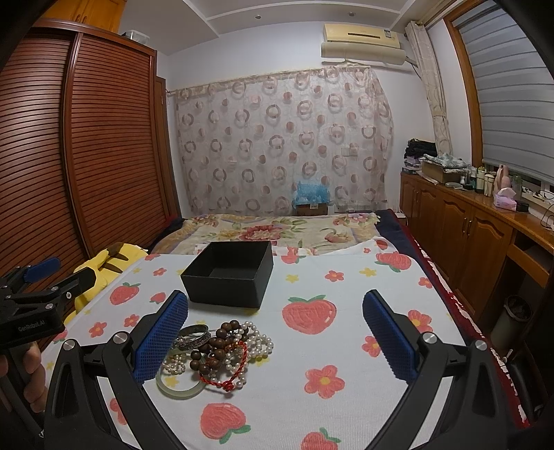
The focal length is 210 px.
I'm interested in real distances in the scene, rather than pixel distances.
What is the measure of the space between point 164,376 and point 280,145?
2136mm

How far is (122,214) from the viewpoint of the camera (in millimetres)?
946

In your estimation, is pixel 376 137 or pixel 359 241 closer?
pixel 359 241

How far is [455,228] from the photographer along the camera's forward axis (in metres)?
1.080

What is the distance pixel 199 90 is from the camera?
6.086ft

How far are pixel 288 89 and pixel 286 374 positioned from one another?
2.256 m

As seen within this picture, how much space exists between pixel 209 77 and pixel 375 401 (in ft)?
8.696

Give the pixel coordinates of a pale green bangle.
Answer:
[180,386]

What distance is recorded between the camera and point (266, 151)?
2071 millimetres

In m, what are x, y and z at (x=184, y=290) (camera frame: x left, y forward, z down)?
(0.175, 0.373, 0.110)

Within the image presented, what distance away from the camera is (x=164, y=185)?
134.2 cm

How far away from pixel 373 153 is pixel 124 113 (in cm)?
213.3

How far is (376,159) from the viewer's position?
190.3cm

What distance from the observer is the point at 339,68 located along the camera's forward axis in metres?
1.608

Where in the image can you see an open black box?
(228, 273)

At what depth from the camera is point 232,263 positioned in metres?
0.431

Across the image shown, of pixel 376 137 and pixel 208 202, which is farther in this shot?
pixel 208 202

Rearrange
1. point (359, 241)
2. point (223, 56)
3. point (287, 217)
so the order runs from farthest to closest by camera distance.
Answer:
1. point (223, 56)
2. point (287, 217)
3. point (359, 241)

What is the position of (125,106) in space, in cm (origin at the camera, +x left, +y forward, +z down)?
(88.0, 84.9, -74.6)
